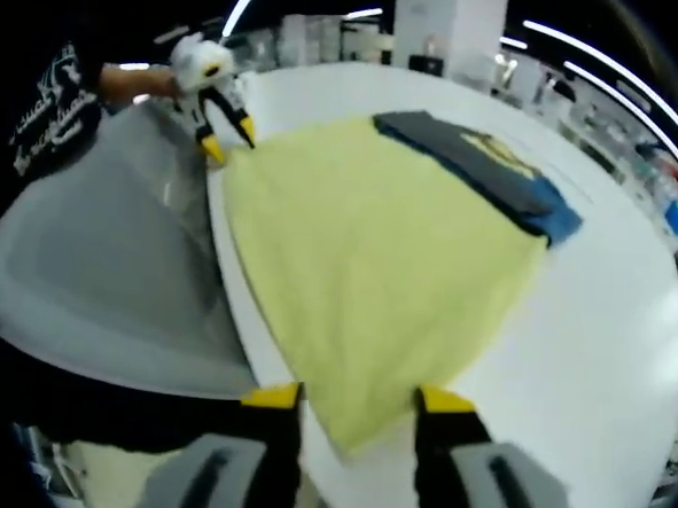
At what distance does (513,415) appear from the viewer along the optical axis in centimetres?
8.9

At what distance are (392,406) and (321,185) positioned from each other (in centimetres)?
19.8

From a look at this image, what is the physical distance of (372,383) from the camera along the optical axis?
0.366 feet

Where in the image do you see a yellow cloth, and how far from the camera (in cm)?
[368,254], 17.0 cm

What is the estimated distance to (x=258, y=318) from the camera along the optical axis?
141mm

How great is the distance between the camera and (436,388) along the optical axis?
0.10m

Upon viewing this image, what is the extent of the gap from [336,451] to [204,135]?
35.7cm

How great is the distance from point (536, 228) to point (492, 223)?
50 mm

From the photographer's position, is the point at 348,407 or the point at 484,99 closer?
the point at 348,407

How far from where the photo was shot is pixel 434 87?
711mm

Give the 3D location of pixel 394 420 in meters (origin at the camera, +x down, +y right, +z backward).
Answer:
(0.083, 0.027, -0.097)

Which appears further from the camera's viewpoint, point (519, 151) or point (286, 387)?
point (519, 151)

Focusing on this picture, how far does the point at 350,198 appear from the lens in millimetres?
214

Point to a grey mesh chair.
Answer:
(93,276)

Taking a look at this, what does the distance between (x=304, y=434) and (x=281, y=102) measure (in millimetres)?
616

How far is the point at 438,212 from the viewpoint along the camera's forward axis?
0.660ft

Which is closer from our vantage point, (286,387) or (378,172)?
(286,387)

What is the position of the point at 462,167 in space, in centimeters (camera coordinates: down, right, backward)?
(-10.6, 14.5, -24.8)

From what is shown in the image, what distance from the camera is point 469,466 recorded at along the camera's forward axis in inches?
1.57
